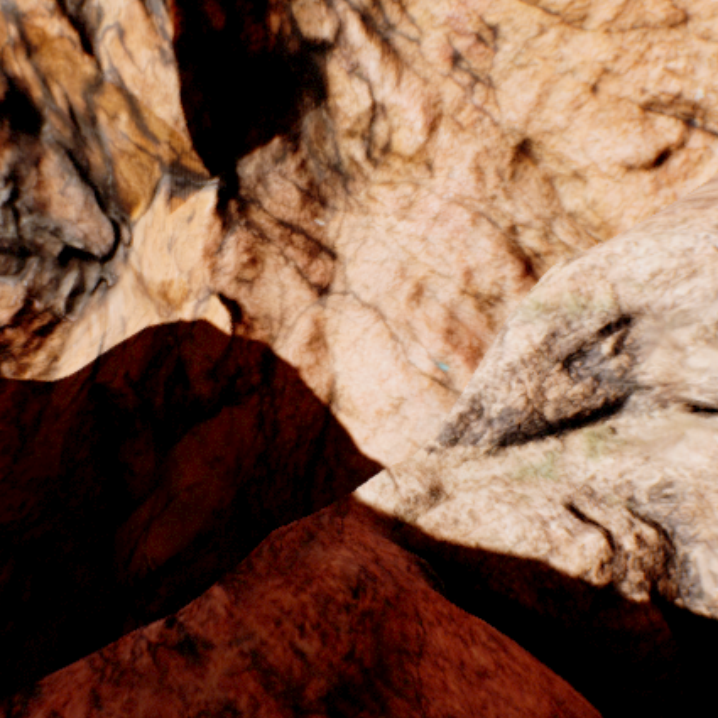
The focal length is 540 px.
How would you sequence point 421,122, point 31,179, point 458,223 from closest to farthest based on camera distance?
point 458,223 → point 421,122 → point 31,179

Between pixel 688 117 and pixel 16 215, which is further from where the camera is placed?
pixel 16 215

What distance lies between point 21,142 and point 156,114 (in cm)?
388

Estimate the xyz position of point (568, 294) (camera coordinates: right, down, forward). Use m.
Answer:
(2.39, -0.73, 6.52)

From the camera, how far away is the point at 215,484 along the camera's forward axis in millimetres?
8016

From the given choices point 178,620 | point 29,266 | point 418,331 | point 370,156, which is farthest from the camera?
point 29,266

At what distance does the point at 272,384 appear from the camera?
8.53 m

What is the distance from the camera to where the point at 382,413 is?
8.12m

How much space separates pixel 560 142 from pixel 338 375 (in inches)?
218

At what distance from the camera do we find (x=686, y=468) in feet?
20.2

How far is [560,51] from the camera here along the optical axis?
9.81 m

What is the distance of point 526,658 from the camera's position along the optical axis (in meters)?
4.83

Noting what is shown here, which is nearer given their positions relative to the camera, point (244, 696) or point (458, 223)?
point (244, 696)

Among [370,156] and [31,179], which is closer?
[370,156]

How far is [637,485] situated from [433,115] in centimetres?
721

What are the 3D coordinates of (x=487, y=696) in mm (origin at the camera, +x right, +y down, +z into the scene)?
(987, 2640, 4208)

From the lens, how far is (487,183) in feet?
32.0

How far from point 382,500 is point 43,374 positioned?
9.29 m

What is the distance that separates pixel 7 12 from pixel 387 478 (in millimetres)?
11241

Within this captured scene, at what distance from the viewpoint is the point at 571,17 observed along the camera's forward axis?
9824 mm

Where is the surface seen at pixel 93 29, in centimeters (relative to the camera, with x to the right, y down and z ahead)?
(-490, -604, 981)

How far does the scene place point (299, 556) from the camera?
5015 millimetres

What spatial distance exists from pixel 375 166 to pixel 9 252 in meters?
9.24
